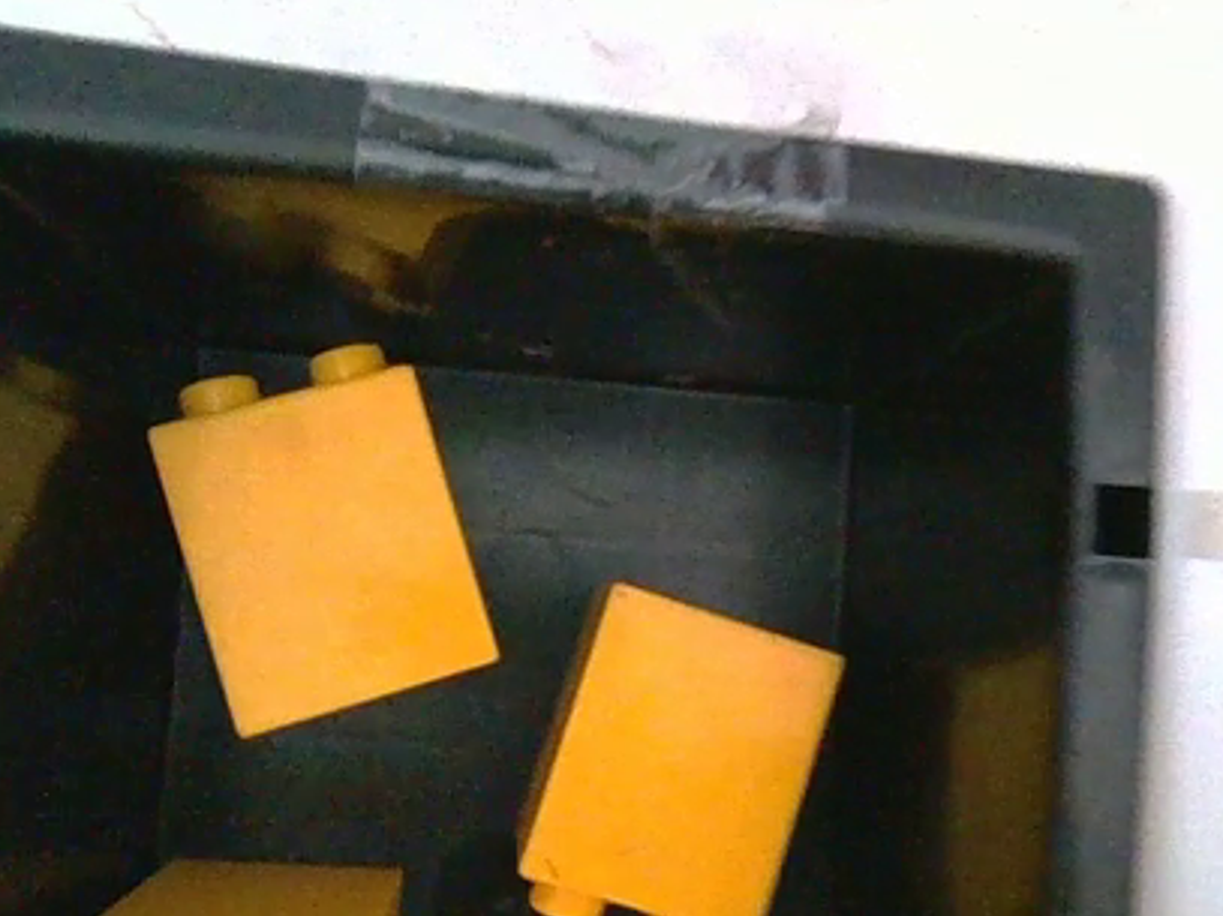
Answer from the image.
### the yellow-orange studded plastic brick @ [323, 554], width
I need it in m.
The width across the yellow-orange studded plastic brick @ [323, 554] works out to 0.031 meters.

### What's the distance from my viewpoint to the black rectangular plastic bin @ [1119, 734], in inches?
Along the camera's viewing axis, the black rectangular plastic bin @ [1119, 734] is 4.5 inches out.

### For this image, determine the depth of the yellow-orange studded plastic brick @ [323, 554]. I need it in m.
The camera sees the yellow-orange studded plastic brick @ [323, 554] at a depth of 0.139 meters.

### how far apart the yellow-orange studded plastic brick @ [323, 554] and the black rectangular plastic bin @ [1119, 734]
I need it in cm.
In the real scene, the yellow-orange studded plastic brick @ [323, 554] and the black rectangular plastic bin @ [1119, 734] are separated by 9.2 centimeters, point to point.

